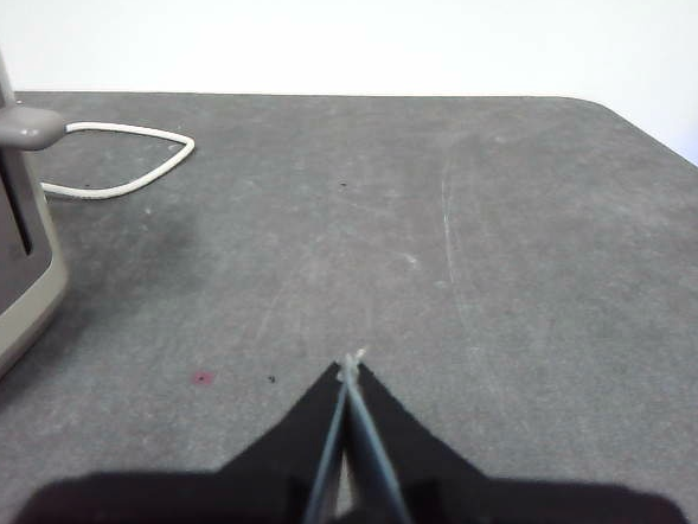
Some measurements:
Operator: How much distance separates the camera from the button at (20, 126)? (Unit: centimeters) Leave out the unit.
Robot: 23.3
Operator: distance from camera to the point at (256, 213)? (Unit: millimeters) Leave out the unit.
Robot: 446
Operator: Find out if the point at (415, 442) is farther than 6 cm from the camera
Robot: yes
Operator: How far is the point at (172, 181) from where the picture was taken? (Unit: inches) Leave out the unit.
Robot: 19.4
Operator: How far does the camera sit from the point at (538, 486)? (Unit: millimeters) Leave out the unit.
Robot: 58
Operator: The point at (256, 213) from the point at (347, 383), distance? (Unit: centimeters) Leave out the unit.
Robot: 34.8
